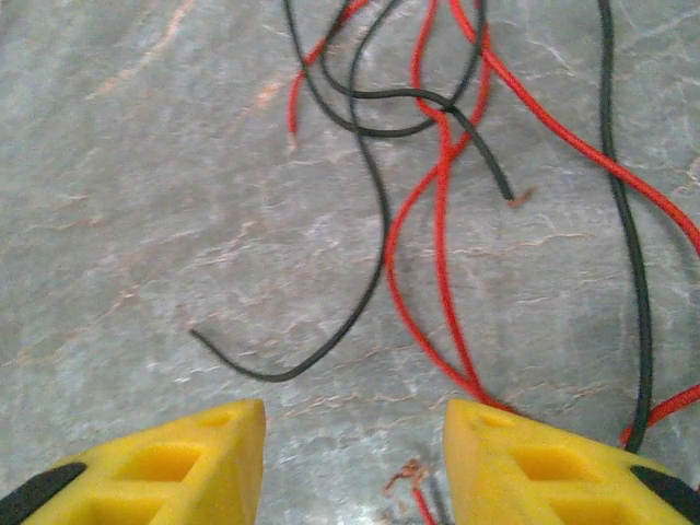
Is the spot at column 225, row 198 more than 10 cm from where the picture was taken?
Yes.
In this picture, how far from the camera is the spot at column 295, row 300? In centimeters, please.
20.0 cm or so.
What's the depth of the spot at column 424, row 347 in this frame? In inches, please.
6.5 in.
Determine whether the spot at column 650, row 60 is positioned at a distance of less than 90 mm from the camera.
No.
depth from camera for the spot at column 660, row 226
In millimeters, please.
Around 135 mm.
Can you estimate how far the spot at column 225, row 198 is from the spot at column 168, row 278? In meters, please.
About 0.059 m, straight-line.
